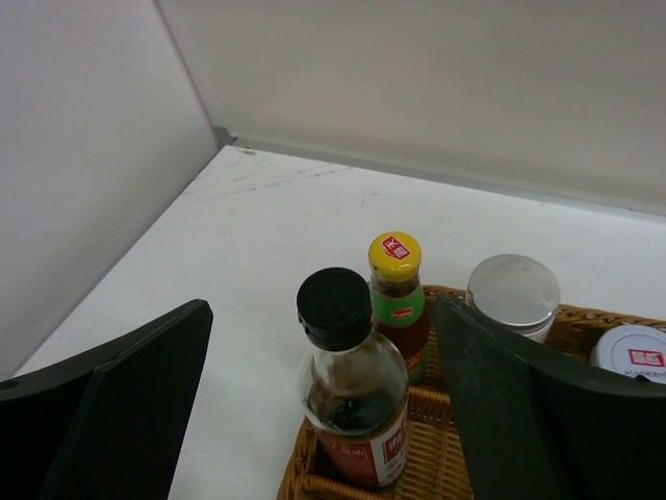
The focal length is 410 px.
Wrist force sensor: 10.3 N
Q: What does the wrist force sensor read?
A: 10.3 N
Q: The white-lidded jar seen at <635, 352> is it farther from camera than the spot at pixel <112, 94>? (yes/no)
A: No.
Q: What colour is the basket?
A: Brown
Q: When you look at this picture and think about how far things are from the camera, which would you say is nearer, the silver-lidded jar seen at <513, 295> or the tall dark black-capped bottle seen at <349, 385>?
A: The tall dark black-capped bottle.
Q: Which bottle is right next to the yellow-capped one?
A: The black-capped bottle
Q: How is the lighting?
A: Rather dim
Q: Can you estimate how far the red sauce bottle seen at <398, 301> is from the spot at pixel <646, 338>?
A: 18.2 centimetres.
